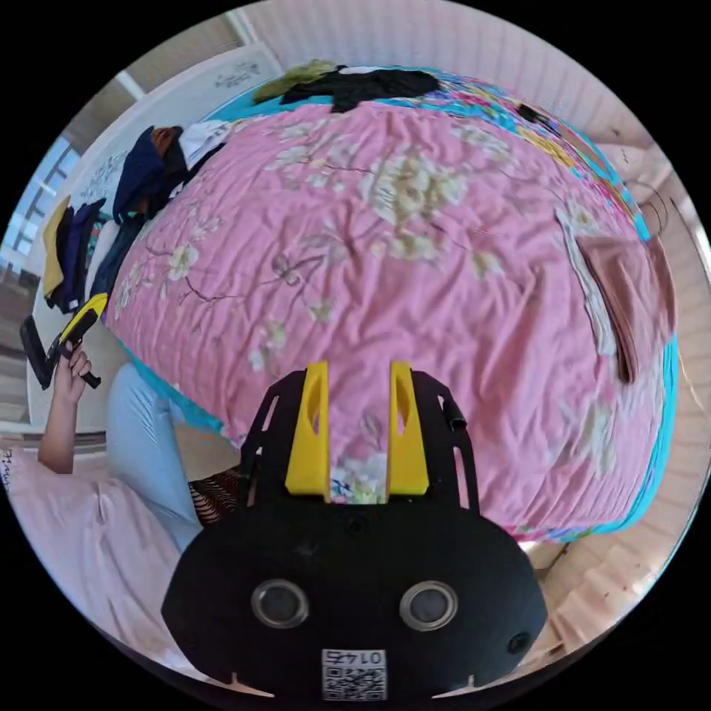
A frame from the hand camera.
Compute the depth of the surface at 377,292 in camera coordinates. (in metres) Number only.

0.240

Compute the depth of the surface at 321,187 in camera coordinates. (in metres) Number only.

0.281

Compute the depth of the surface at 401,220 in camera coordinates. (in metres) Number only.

0.249

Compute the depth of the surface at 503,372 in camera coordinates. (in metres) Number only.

0.208

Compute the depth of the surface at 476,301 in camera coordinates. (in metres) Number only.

0.219

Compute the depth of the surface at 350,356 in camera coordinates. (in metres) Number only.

0.238

